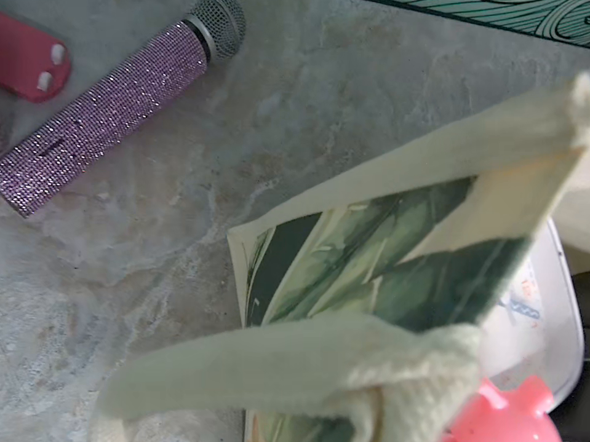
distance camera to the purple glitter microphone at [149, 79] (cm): 32.1
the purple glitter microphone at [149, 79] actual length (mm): 231
